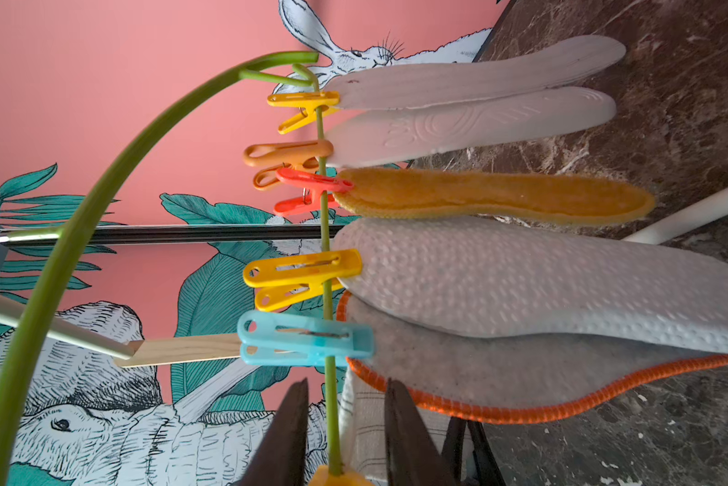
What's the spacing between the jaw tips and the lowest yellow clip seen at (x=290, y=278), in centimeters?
About 5.9 centimeters straight-line.
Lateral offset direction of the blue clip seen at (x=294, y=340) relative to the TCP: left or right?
Left, as far as I can tell.
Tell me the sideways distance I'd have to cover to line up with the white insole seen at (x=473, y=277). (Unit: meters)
0.064 meters to the right, more or less.
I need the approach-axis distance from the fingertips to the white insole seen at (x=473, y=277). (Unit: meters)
Close to 0.063 meters.
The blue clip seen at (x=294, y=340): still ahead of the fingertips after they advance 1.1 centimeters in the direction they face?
yes
